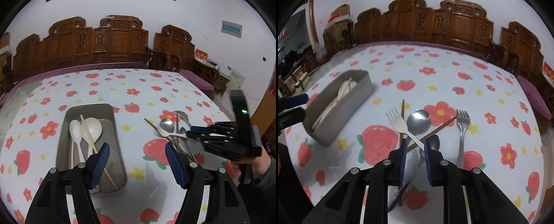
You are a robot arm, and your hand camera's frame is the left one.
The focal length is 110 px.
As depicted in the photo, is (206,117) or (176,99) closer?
(206,117)

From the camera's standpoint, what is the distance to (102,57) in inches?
42.10

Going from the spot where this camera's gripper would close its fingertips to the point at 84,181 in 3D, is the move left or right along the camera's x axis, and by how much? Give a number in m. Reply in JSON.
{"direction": "left", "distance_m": 0.038}

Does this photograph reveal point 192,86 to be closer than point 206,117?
No

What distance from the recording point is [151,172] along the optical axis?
201 mm

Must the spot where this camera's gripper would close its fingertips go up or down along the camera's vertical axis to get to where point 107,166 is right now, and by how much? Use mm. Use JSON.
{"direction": "down", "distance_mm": 67}

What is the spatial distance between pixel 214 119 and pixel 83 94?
561mm

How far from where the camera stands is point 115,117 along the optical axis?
311mm

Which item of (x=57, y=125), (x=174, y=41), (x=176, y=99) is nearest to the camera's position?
(x=57, y=125)

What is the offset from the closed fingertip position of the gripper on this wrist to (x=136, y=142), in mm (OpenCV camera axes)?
(-2, 28, 123)

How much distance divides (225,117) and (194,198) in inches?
21.86

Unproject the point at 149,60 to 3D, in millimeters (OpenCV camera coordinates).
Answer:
(138, -664, 1122)

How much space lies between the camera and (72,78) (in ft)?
1.592

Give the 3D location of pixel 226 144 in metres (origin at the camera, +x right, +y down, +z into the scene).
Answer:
(0.150, 0.047, 0.127)

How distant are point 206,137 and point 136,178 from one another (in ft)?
0.534

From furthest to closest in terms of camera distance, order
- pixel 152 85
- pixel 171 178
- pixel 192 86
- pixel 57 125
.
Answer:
pixel 192 86 → pixel 152 85 → pixel 57 125 → pixel 171 178

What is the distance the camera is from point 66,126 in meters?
0.212

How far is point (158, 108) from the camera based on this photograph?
369mm

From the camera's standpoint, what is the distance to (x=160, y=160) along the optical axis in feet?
0.738

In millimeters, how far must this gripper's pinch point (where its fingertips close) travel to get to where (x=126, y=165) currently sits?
106

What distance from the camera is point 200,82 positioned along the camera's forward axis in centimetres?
100.5

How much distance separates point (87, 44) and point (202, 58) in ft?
5.738

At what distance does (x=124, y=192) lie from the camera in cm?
16.4

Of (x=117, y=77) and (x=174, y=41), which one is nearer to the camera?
(x=117, y=77)

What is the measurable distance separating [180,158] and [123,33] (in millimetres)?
1404

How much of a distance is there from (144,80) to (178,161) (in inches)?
20.23

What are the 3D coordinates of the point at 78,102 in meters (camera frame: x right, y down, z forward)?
(-0.213, -0.052, 0.337)
